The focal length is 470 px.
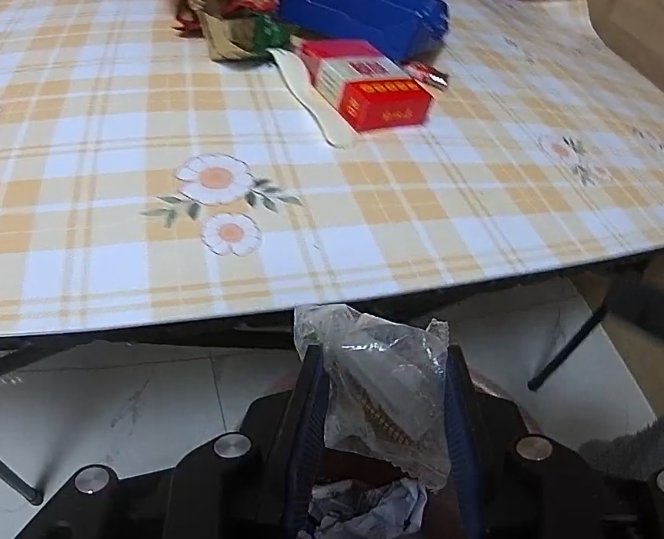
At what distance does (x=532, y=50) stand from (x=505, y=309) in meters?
0.539

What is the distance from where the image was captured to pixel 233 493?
0.073 metres

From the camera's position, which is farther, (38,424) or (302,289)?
(38,424)

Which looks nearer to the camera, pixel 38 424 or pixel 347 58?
pixel 347 58

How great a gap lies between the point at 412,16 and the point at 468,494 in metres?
0.342

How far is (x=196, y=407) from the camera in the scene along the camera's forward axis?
2.141 ft

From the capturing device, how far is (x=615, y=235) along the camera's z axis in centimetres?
28.1

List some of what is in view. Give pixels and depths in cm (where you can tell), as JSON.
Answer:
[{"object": "red box", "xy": [384, 94], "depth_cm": 28.1}, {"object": "yellow checked cloth", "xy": [76, 202], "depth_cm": 20.1}, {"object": "blue carton", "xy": [361, 10], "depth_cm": 33.1}, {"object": "crumpled clear plastic wrapper", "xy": [376, 387]}]

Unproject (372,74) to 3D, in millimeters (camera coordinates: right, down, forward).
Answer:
(25, -128, 294)

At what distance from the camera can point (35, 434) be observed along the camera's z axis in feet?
1.818

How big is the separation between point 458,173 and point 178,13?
245 millimetres

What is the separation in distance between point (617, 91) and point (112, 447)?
2.767 ft

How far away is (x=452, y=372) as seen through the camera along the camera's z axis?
10.7 cm

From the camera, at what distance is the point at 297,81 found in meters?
0.309

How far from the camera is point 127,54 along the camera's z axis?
29.9 cm

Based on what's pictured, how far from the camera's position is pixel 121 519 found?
6.7 centimetres

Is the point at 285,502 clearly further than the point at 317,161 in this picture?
No

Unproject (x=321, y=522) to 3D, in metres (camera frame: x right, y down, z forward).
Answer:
(-0.017, 0.270, 0.455)
